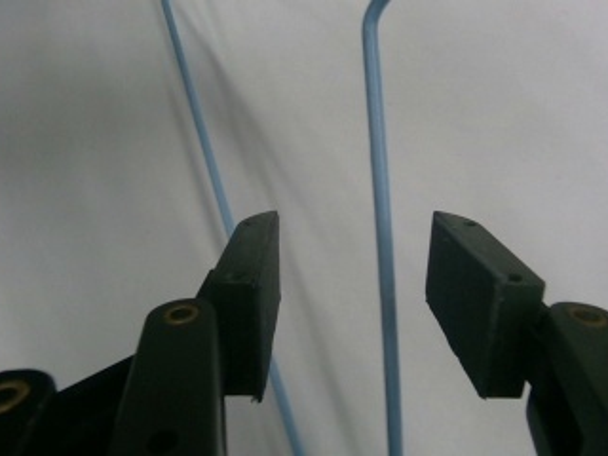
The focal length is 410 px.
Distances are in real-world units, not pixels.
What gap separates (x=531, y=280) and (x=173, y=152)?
0.193 meters

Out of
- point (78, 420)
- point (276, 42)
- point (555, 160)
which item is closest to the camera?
point (78, 420)

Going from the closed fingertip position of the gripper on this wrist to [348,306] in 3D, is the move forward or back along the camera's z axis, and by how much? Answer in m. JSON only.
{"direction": "forward", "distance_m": 0.087}

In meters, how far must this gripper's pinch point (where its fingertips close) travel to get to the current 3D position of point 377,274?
0.096

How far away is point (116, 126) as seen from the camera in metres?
0.228

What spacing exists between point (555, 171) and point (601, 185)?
0.082 ft

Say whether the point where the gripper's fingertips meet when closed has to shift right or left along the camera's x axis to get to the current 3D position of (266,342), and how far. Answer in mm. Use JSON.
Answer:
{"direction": "left", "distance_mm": 20}

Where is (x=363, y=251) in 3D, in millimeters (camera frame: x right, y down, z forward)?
(30, 12, 207)

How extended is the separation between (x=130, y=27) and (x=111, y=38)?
1.3cm

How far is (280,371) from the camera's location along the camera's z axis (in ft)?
0.627

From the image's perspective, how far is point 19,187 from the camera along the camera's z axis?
219mm

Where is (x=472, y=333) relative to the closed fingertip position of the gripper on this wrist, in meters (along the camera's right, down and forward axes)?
(0.022, 0.015, -0.030)

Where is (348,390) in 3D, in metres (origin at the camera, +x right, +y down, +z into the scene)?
(0.021, 0.074, 0.188)

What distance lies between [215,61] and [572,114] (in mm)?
206

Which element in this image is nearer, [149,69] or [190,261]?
[190,261]

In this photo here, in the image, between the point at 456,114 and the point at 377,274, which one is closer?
the point at 377,274

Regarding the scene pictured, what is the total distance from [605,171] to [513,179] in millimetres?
52

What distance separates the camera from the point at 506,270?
75mm

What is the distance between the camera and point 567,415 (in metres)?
0.064

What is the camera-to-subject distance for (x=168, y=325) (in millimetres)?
69

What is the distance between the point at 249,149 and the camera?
0.733ft

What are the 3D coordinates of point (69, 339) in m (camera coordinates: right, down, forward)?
(-0.110, 0.052, 0.197)

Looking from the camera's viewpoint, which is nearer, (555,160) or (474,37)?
(555,160)

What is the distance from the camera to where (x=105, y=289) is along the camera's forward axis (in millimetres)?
203

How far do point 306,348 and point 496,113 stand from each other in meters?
0.166

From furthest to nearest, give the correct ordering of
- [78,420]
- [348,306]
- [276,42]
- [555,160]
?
1. [276,42]
2. [555,160]
3. [348,306]
4. [78,420]

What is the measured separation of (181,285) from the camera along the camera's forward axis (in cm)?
20.3
